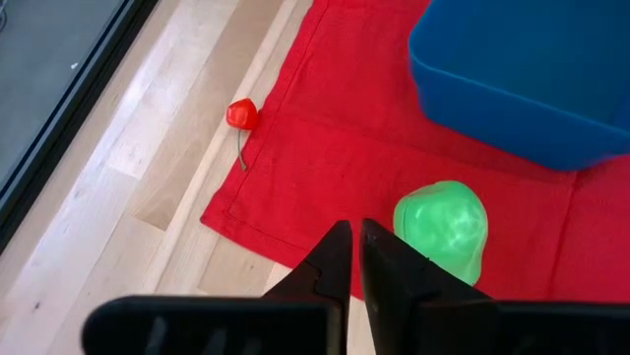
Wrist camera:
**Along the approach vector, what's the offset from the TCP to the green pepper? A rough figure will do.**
Approximately 0.05 meters.

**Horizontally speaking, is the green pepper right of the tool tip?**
Yes

